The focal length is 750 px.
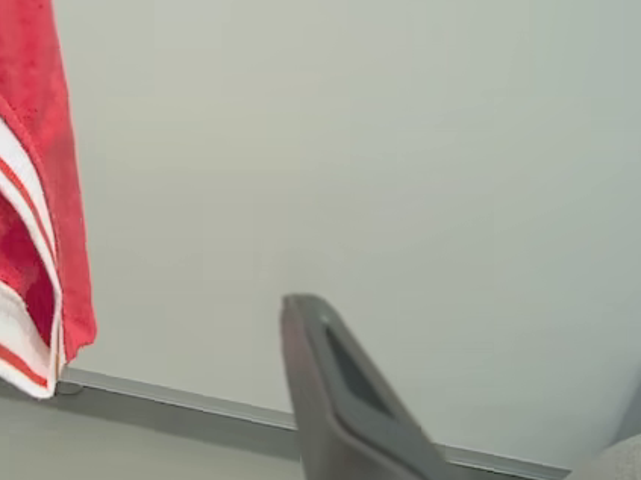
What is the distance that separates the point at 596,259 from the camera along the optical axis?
685mm

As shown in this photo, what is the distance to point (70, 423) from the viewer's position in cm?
78.8

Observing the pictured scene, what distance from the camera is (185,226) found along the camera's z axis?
0.675m

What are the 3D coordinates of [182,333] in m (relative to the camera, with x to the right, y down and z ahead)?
(-0.133, 0.094, 0.727)

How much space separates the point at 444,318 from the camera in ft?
2.338

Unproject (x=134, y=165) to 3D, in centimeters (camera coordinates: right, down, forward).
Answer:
(-16.2, -6.7, 64.8)

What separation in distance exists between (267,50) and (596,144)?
0.259 meters

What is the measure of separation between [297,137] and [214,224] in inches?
4.31

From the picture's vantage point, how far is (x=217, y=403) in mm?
764

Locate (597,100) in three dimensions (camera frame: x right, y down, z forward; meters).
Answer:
(0.199, -0.103, 0.628)

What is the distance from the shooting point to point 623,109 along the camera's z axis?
0.631 metres

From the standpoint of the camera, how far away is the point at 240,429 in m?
0.840

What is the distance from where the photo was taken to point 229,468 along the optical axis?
2.583 feet

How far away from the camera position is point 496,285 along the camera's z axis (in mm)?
696

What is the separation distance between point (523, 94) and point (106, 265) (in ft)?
1.243
